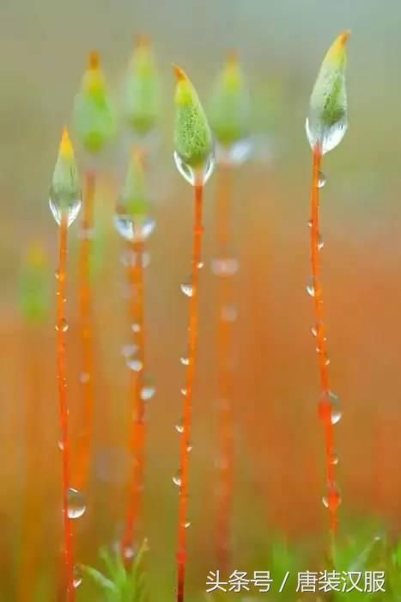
Query: What's the depth to the moss sporophyte at pixel (323, 141)?
Result: 59 millimeters
Query: How far into the scene is the red seta stalk at pixel (222, 376), counting from the camera?
Result: 64 millimeters
Query: Estimate the distance from the camera to the large dew drop at pixel (133, 227).
Result: 63 millimeters
Query: What's the real length of the moss sporophyte at pixel (323, 141), longest dimension?
Result: 28 millimeters
Query: Estimate how far from the lens the green spore capsule at pixel (329, 100) is.
Result: 57 millimeters
Query: Give me the longest visible dimension of the red seta stalk at pixel (222, 376).
Result: 25 millimeters
